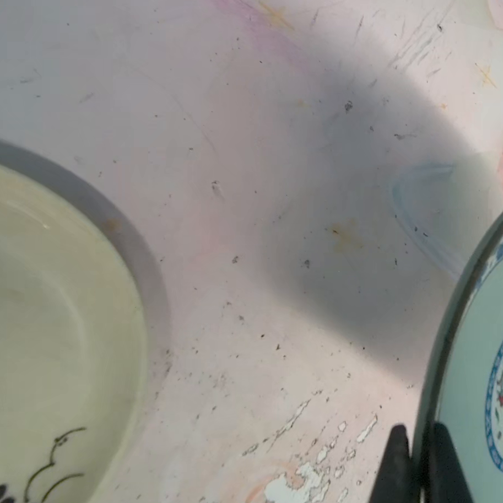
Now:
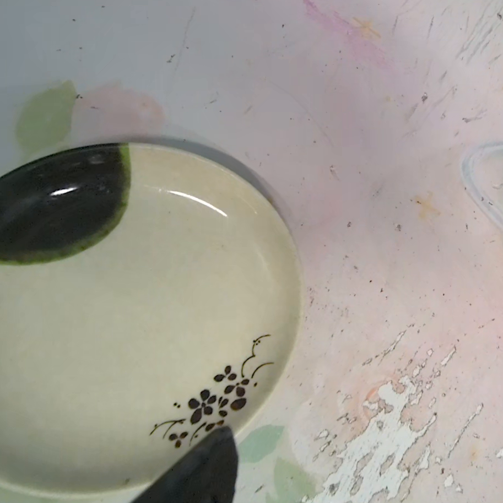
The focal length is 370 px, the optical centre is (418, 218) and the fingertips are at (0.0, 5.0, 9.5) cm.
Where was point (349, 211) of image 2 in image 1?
[236, 242]
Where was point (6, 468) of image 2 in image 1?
out of view
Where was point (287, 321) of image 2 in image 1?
[114, 406]
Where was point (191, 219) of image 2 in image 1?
out of view
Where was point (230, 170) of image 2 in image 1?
[36, 181]
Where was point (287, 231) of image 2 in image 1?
[128, 272]
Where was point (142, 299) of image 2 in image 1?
out of view
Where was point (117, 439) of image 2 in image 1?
out of view
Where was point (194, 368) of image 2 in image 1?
out of view
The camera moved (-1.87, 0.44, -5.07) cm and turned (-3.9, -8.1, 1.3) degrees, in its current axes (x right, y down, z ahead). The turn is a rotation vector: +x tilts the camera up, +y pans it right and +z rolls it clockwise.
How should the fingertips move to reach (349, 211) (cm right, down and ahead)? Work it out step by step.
In image 1: (236, 242)
Lens distortion: small
With the camera's turn undone = (236, 242) rotated by (3.9, 8.1, -1.3) degrees = (298, 219)
Shift in x = 298 - 349 = -51 px
Pixels from centre = 298 - 418 = -120 px
Depth = (focal length * move right - pixels from centre * move ahead) / shift = (370 * (-1.87) - (-120) * (-5.07)) / (-51) = (-691.9 - 608.4) / (-51) = -1300.3 / (-51) = 25.5 cm
Right of the camera = (x - centre x) * depth / focal length = (349 - 418) * 25.5 / 370 = -4.8 cm
Down from the camera = (y - centre y) * depth / focal length = (211 - 218) * 25.5 / 370 = -0.5 cm
Offset = (right, down, depth) - fingertips = (-4.8, -0.5, 25.5) - (0.0, 5.0, 9.5) = (-4.8, -5.5, 16.0) cm
Between the fingers? no
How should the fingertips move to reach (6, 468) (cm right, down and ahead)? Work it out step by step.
In image 1: out of view, so can't triangulate
Estimated depth ~ 15.2 cm
Right of the camera ~ -17.1 cm
Down from the camera ~ 9.6 cm
Offset = (right, down, depth) - fingertips = (-17.1, 9.6, 15.2) - (0.0, 5.0, 9.5) = (-17.1, 4.6, 5.7) cm
Between the fingers? no
